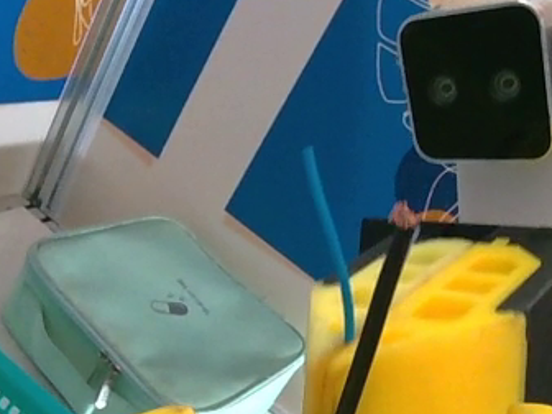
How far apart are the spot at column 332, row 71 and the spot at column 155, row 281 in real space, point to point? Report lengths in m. 0.297 metres
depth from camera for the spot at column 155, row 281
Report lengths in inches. 27.2 inches
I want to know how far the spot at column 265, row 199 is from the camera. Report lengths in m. 0.781 metres
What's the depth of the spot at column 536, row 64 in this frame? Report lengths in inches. 6.1 inches
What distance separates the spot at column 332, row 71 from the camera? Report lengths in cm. 71.5 centimetres
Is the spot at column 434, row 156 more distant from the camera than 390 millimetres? no
